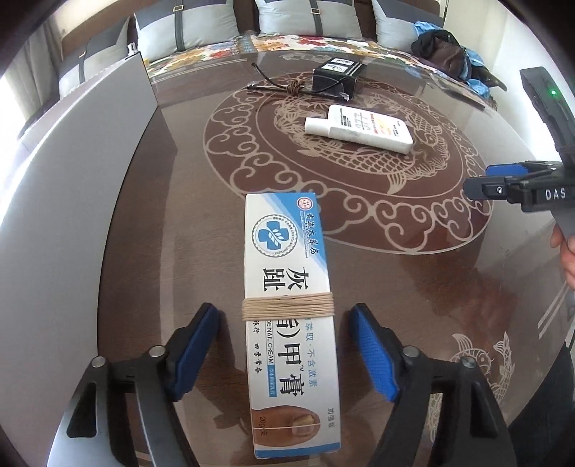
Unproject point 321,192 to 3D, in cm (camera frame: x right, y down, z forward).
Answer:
(3.0, -4.2, 16.0)

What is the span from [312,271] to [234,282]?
5.1 centimetres

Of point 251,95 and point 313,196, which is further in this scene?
point 251,95

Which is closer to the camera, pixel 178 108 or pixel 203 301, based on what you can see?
pixel 203 301

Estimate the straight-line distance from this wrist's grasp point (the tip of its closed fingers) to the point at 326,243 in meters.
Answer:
0.050

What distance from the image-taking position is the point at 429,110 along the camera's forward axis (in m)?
0.242

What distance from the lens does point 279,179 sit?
166 mm

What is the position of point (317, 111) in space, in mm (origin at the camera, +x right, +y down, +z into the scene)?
(39, -154, 212)

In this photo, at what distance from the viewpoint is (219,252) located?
0.459ft

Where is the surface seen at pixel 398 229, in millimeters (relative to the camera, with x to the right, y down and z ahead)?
(85, -15, 146)

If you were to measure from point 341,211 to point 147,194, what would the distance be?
161 mm

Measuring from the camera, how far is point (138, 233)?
147 millimetres

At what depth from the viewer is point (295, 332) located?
94 mm

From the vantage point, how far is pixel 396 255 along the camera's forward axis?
138 millimetres

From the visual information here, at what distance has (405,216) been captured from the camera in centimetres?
15.1

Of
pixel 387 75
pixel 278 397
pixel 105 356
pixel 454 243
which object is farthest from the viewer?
pixel 387 75

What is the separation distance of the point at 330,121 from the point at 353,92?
0.104 m

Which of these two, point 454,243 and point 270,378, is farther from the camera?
point 454,243

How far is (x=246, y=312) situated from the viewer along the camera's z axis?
97 millimetres

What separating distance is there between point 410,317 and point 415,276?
0.096 feet

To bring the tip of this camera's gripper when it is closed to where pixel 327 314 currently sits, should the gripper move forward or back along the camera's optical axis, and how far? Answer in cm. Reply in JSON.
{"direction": "back", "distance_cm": 3.2}

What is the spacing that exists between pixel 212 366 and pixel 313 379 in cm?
5.9

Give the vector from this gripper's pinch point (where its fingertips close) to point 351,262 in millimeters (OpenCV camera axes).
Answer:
(44, -26, 5)

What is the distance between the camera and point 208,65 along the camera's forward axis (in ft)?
1.054

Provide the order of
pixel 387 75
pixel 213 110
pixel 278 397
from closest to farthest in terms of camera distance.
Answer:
pixel 278 397 → pixel 213 110 → pixel 387 75

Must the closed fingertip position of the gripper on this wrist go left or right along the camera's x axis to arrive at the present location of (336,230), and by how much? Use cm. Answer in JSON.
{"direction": "right", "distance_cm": 3.7}

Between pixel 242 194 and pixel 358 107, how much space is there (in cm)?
19.4
